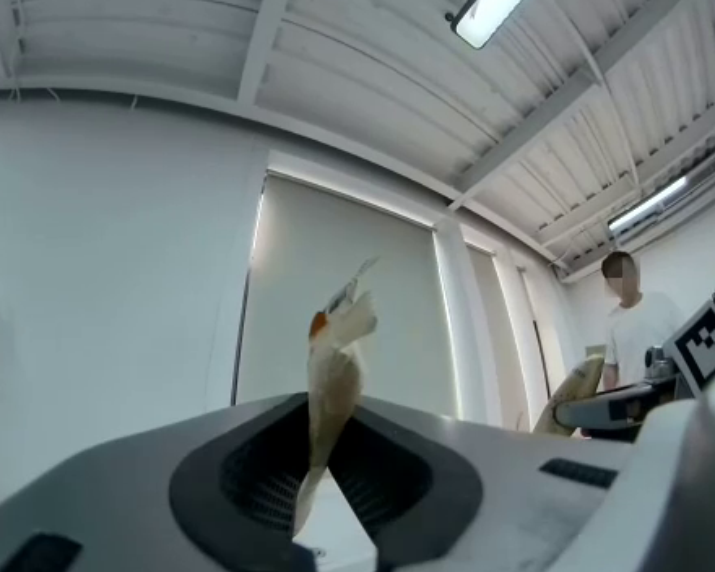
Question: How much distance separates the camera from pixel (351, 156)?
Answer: 1.88 m.

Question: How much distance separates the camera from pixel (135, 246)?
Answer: 0.85 m.

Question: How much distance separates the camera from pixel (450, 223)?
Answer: 2.31 m.

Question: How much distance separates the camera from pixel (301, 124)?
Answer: 1.44 m.

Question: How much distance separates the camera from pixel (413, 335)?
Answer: 1.75 m.

